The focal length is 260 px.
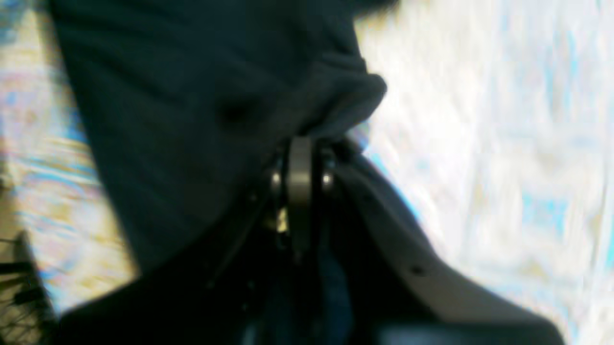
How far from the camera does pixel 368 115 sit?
0.172 m

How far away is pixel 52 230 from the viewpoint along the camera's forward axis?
209 mm

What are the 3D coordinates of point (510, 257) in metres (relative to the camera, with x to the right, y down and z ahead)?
(0.125, 0.052, 0.161)

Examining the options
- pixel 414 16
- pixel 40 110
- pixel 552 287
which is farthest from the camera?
pixel 40 110

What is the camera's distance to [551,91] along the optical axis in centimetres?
16.4

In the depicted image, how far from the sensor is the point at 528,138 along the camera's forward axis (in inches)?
6.46

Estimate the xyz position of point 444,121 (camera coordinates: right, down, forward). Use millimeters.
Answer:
(91, -34, 172)

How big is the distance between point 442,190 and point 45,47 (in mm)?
320

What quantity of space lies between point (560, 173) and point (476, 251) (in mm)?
71

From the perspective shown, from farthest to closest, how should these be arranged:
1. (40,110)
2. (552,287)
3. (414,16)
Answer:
(40,110), (414,16), (552,287)

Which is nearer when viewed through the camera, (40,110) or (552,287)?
(552,287)

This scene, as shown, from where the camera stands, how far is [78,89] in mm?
198

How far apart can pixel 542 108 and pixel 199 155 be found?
0.225 m

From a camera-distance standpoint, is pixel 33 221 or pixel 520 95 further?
pixel 33 221

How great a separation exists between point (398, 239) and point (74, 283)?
0.852 ft

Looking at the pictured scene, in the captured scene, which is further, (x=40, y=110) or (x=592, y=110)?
(x=40, y=110)

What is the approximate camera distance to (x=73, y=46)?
0.658ft

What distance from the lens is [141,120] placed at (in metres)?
0.187

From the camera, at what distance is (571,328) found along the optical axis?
152 mm

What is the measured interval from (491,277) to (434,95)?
12.1cm

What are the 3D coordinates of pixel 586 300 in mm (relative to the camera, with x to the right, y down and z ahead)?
(166, 76, 153)

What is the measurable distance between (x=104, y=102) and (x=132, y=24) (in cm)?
6.2

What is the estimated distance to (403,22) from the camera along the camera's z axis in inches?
7.21
